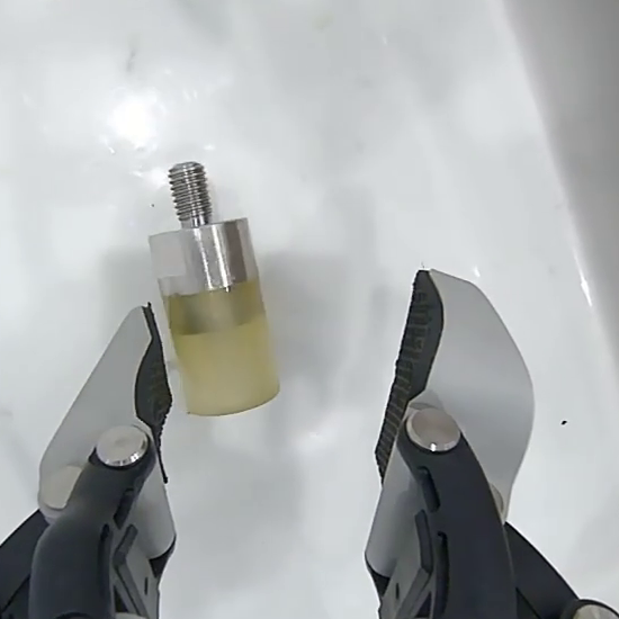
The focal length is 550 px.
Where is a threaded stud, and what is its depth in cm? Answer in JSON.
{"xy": [215, 323], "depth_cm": 12.3}
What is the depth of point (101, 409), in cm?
9.8
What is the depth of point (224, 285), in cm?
12.3
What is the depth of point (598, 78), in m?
0.129
